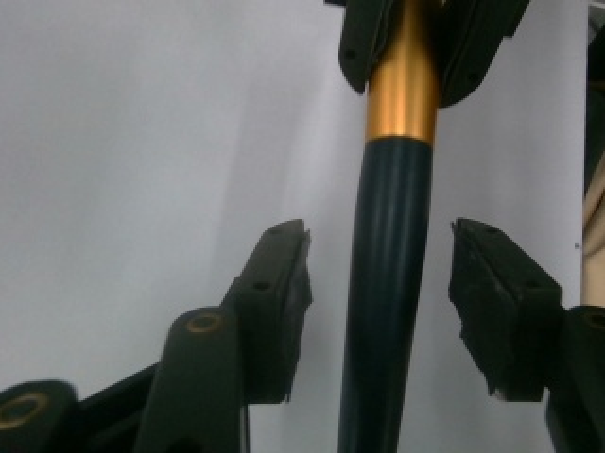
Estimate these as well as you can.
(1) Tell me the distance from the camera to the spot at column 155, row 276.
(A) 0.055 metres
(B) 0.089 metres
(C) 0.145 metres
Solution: C
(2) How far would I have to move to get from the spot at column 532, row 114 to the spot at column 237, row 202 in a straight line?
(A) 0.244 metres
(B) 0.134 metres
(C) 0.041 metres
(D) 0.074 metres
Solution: B
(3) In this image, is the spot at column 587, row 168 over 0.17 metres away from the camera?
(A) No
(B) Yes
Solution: B
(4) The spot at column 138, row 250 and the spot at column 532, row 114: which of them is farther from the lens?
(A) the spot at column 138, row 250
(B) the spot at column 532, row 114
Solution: B
